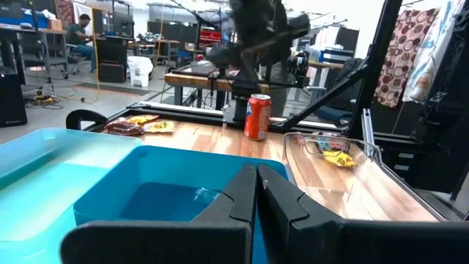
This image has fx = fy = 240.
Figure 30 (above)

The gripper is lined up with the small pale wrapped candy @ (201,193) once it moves 70 millimeters to the left and 180 millimeters down.
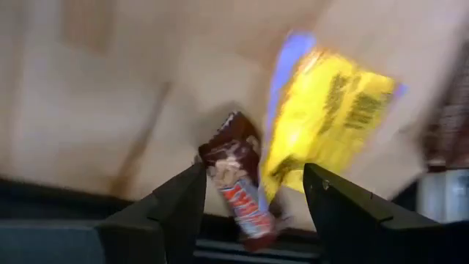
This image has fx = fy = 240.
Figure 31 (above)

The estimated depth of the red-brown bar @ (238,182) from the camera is 119 millimeters.
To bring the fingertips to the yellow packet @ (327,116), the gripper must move 29 millimeters to the right, 27 millimeters up and 2 millimeters forward.
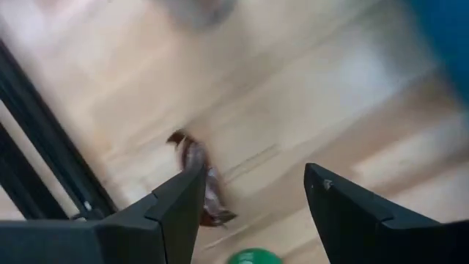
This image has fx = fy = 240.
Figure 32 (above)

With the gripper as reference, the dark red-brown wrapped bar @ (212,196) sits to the left.
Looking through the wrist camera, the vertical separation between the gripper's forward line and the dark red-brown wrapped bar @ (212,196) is 66 millimeters down.
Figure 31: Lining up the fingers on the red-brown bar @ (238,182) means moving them 9 millimeters to the left and 8 millimeters down.
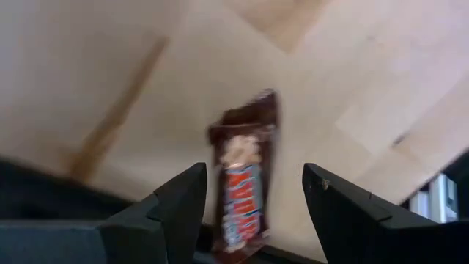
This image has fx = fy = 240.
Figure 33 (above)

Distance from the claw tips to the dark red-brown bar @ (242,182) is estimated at 10 millimeters.
